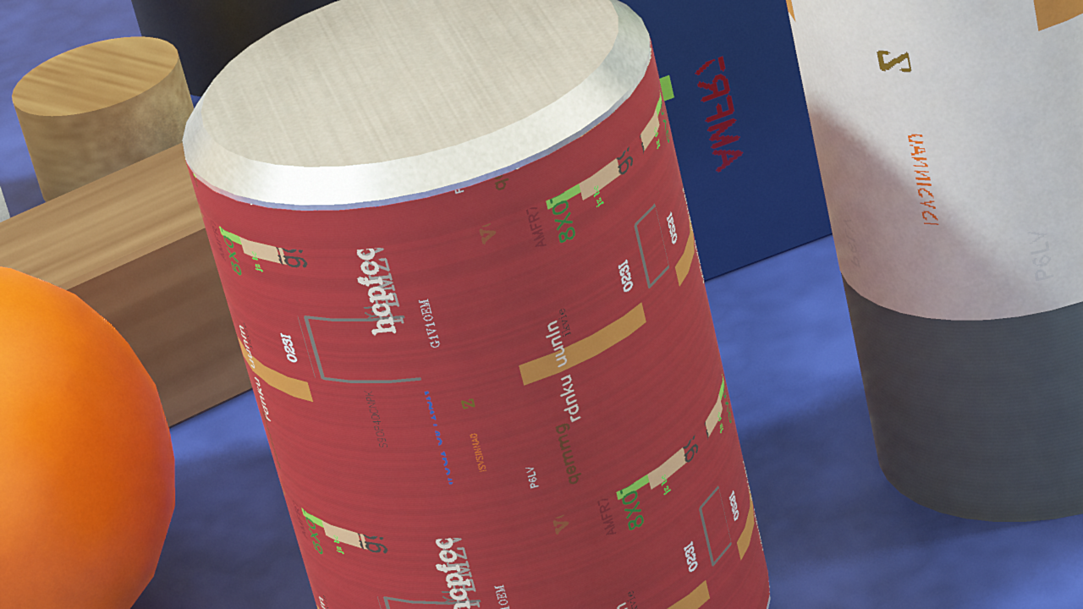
Between the cylinder at (101, 110) and the spot at (195, 258), the distance is 10.2 cm.
The camera sees the cylinder at (101, 110) at a depth of 77.1 cm.
Straight-line distance, the spot at (522, 380) to the spot at (1065, 19): 10.5 cm.
Looking through the camera, the spot at (596, 312) is about 53.1 cm away.
From the lens, the spot at (1065, 19) is about 55.5 cm away.
As for the spot at (195, 258) and the spot at (522, 380), the farther away is the spot at (195, 258).
